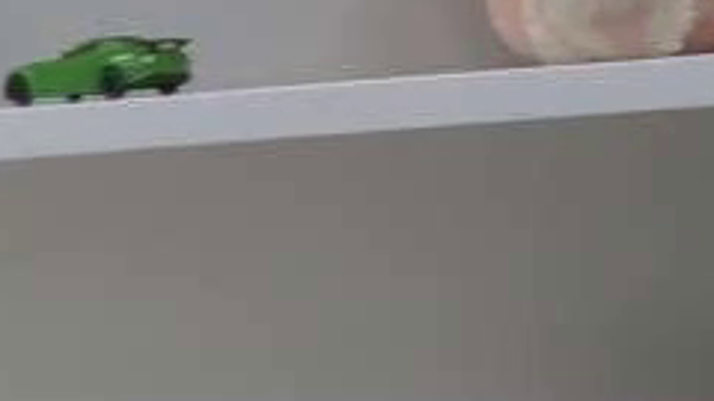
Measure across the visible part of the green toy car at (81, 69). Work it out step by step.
Real size ~ 7.7 cm
Endpoints: (8, 76), (192, 60)
Size in pixels = sqrt((192 - 8)**2 + (76 - 60)**2) = 185 px
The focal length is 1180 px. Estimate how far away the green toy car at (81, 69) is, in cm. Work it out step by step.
Distance = focal length * real size / size in pixels = 1180 * 7.7 / 185 = 49.1 cm
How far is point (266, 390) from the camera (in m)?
0.67
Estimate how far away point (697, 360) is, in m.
0.67
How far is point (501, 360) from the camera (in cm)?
67.1
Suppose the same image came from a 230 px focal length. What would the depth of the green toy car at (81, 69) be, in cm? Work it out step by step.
Distance = focal length * real size / size in pixels = 230 * 7.7 / 185 = 9.6 cm
